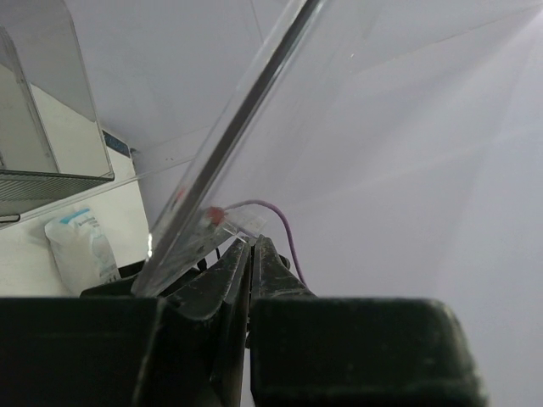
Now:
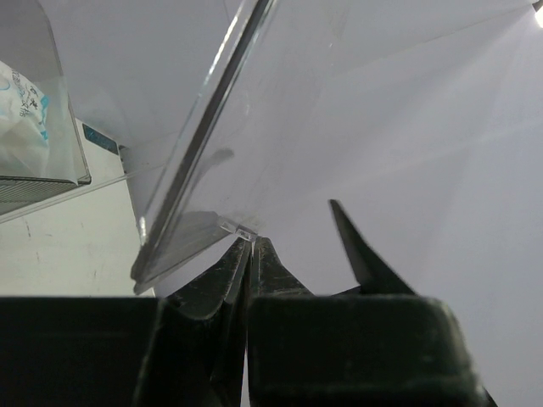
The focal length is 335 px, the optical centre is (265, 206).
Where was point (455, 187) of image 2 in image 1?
[469, 188]
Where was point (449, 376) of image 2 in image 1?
on the gripper
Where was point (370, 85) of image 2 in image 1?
[382, 86]
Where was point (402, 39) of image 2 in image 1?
[415, 39]
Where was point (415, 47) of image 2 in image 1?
[427, 48]
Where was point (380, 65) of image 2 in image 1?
[392, 66]
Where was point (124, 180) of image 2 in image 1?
[135, 181]
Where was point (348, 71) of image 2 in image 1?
[359, 72]
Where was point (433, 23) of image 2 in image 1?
[447, 23]
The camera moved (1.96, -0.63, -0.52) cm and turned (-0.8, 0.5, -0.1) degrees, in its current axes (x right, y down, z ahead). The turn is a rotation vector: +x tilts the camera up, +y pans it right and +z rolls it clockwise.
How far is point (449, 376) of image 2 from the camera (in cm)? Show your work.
Same point in image 1: it moves with the camera, so can't triangulate
Depth by eye ≈ 3.0 cm
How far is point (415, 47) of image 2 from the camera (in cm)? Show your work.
Same point in image 1: (427, 48)
Lens distortion: small
Without the rotation = (427, 48) rotated by (0.8, -0.5, 0.1) degrees = (425, 43)
Parallax in x = 425 − 415 = 10 px
Pixels from centre = 425 − 265 = 160 px
Depth = (focal length × move right − pixels from centre × move ahead) / parallax = (335 × 1.96 − 160 × (-0.52)) / 10 = (656.6 − (-83.2)) / 10 = 739.8 / 10 = 74.0 cm
